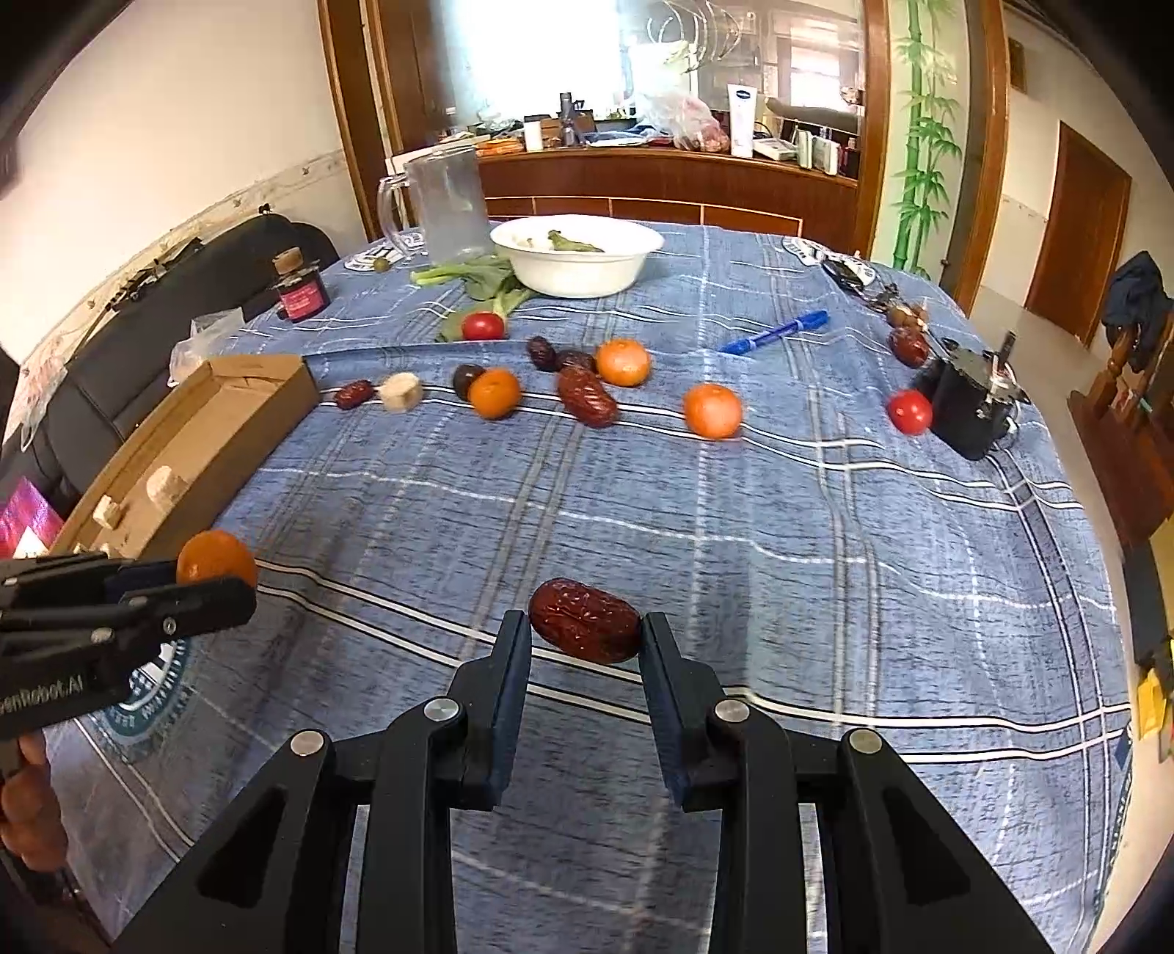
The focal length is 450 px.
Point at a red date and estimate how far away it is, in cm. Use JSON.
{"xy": [588, 624], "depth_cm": 11.1}
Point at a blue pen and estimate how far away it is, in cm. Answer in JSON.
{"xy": [817, 319], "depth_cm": 32.1}
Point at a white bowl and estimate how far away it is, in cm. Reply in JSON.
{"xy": [544, 269], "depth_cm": 33.3}
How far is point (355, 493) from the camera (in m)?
0.236
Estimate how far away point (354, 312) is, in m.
0.418
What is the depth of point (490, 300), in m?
0.382
